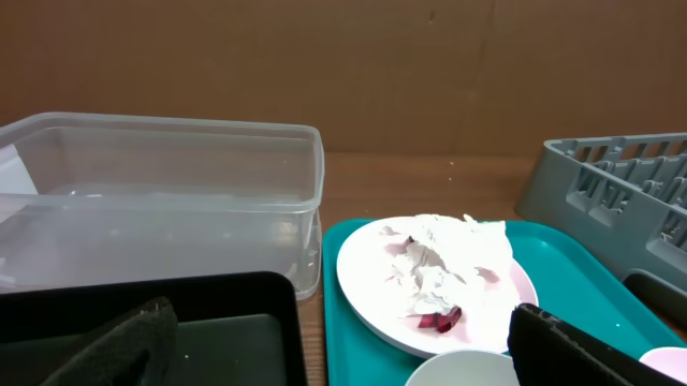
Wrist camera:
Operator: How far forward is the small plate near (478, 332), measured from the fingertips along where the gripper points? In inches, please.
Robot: 5.6 in
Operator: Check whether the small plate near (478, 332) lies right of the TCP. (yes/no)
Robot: yes
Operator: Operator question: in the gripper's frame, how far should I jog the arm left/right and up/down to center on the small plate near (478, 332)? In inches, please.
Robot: 4.5 in to the right, then 6.5 in down
